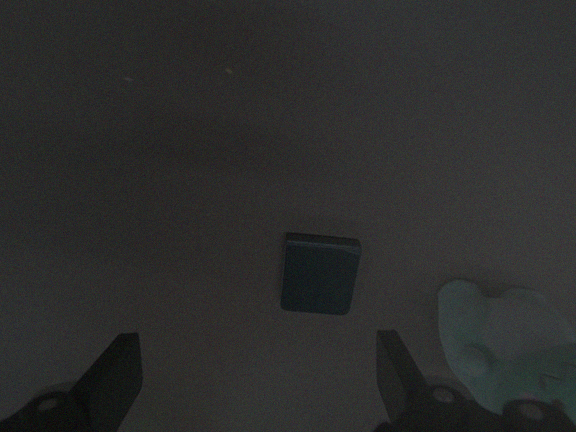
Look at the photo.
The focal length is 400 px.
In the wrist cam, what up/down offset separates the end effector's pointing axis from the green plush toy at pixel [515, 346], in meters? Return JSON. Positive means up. {"up_m": -0.075}
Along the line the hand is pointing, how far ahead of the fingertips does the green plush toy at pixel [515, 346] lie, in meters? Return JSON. {"estimate_m": 0.131}
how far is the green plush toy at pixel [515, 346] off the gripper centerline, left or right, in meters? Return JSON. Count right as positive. {"right_m": 0.188}
